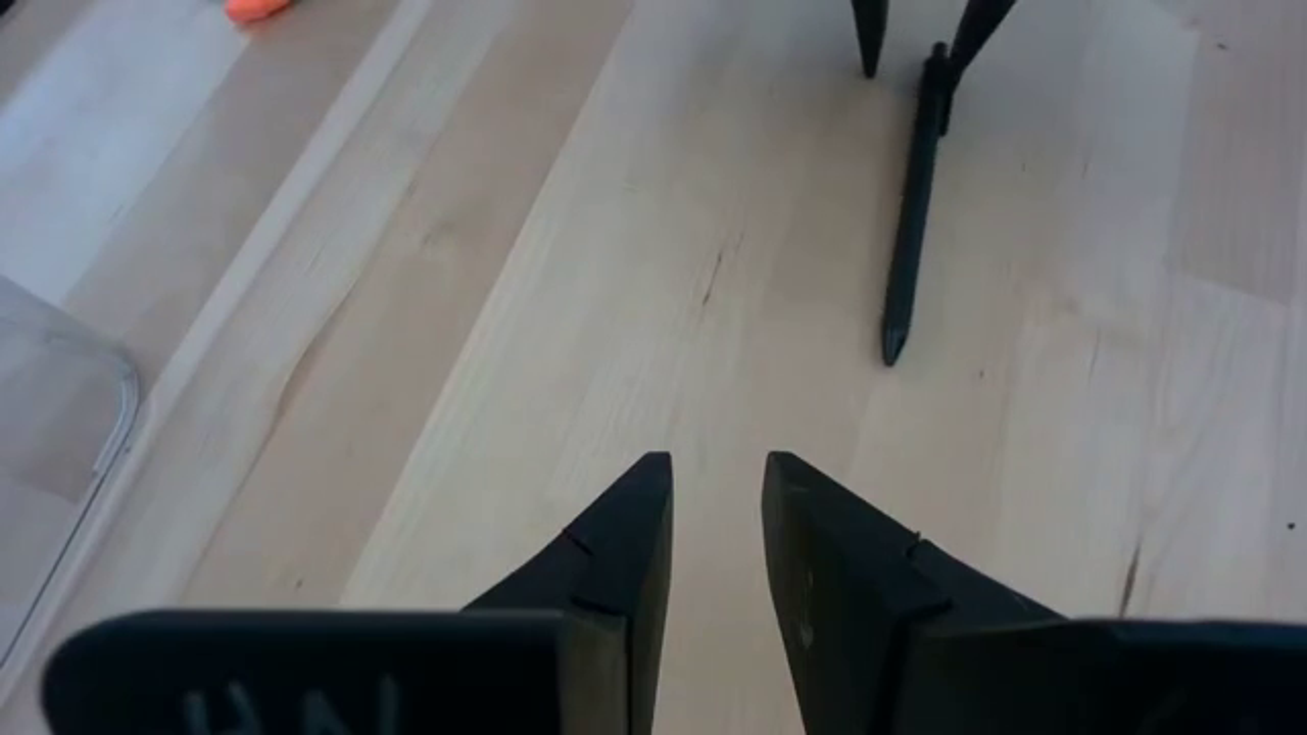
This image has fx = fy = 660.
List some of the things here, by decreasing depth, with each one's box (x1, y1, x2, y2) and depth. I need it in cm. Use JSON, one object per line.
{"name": "black pen", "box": [880, 43, 952, 365], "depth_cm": 26.6}
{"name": "clear plastic container", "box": [0, 278, 139, 668], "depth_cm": 22.5}

